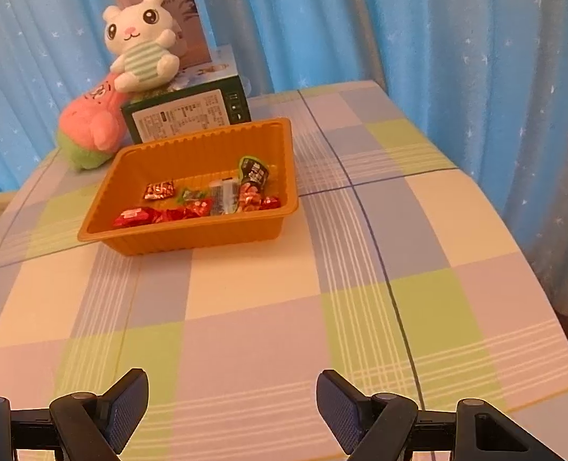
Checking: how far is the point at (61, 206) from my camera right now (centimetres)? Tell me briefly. The depth is 63.6 cm.
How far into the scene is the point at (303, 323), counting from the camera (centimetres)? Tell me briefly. Looks like 38.5 cm.
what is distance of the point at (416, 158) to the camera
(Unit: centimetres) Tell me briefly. I'd estimate 57.1 cm.
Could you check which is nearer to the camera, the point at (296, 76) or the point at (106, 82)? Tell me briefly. It looks like the point at (106, 82) is nearer.
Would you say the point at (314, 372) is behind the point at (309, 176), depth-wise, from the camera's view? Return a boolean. false
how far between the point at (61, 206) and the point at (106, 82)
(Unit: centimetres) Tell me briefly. They're about 27.2 cm apart.
